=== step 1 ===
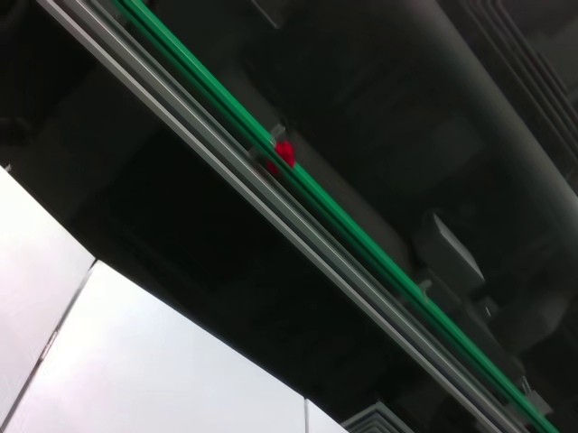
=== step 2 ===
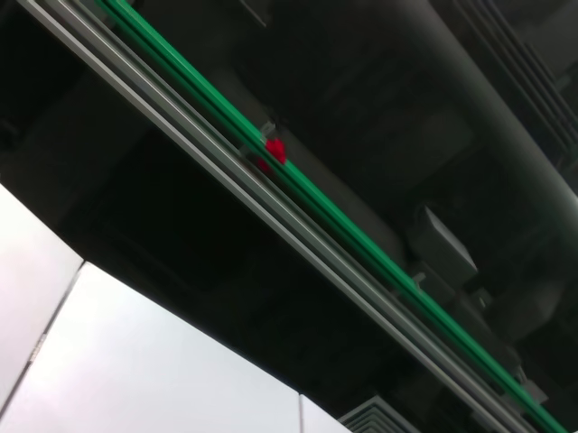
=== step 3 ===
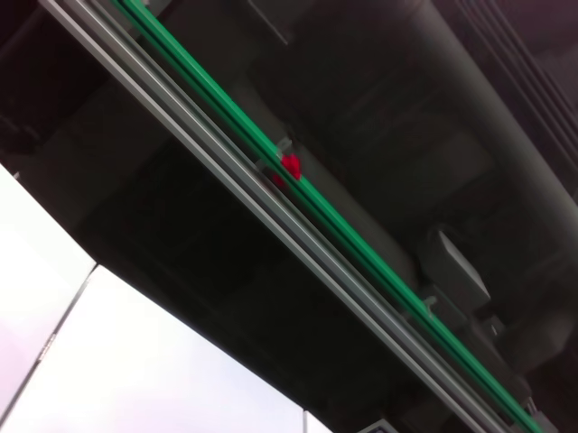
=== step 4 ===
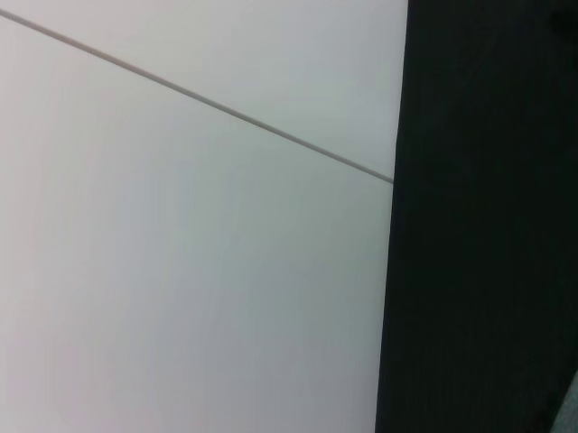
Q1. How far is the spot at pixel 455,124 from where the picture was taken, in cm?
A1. 47 cm.

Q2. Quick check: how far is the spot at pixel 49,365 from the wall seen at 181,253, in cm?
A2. 12 cm.

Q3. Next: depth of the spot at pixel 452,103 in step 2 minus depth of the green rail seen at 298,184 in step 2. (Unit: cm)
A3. 39 cm.

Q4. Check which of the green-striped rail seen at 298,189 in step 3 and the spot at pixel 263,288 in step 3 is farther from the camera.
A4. The spot at pixel 263,288 in step 3.

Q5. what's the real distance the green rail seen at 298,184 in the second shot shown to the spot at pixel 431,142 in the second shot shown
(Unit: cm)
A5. 87 cm.

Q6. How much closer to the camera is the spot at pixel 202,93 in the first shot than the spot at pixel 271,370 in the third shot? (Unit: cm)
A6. 108 cm.

